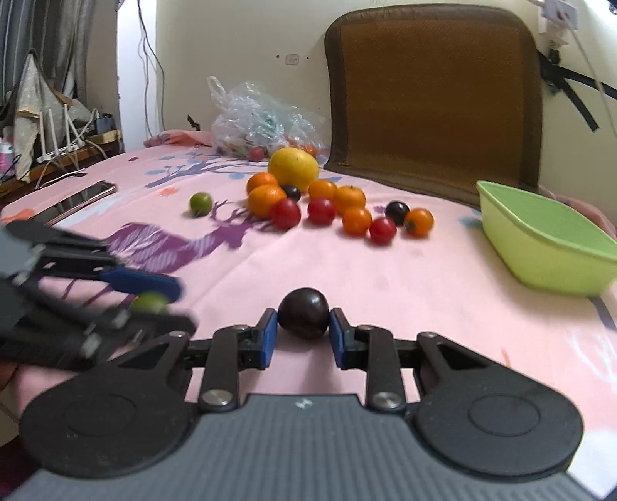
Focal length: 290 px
Which is nearer to us in this shot, the brown woven cushion at column 435, row 96 or the green tub at column 536, row 247?
the green tub

Which is nearer to us in this shot, the pink sheet at column 448, row 284 or the large yellow citrus fruit at column 292, row 166?
the pink sheet

Teleop here, how wide is the large yellow citrus fruit at column 292, row 166 so I can set the jaws?
6.5 cm

How far do you reckon the brown woven cushion at column 435, row 96 is from the large yellow citrus fruit at column 292, row 166?
28.3 cm

Let me check the distance from the green tub at column 536, row 247 to the pink sheet at column 448, row 284.
8.4 cm

